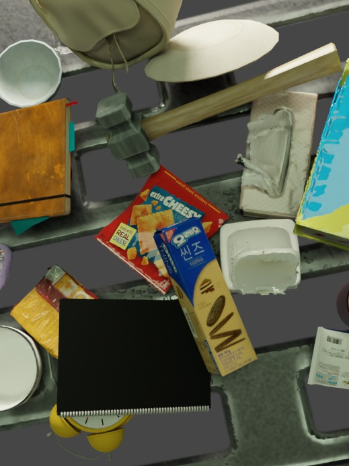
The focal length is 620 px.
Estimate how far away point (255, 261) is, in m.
0.756
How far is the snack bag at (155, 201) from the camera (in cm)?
87.2
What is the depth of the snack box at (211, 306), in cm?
81.8
